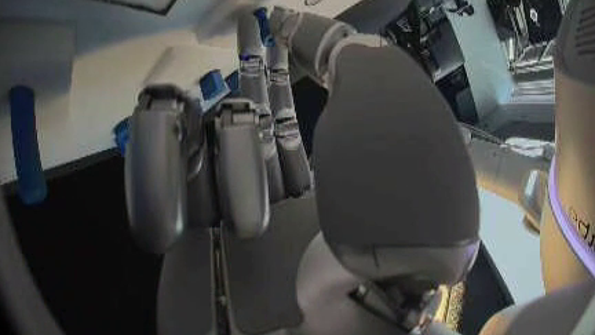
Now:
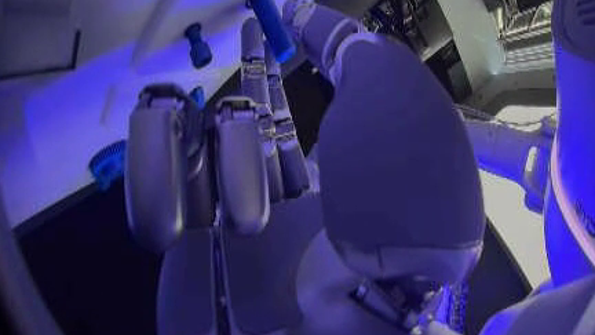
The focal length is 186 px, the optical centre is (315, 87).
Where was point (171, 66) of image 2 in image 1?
[226, 43]
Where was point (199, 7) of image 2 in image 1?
out of view
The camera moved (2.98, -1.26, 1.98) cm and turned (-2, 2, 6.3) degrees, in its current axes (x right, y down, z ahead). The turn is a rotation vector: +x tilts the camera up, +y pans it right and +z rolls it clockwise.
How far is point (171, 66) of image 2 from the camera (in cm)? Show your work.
In image 1: (226, 43)
Lens distortion: too large to triangulate
Depth by eye ≈ 11.7 cm
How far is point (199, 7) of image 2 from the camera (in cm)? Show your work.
In image 1: out of view, so can't triangulate
Depth by eye ≈ 9.2 cm
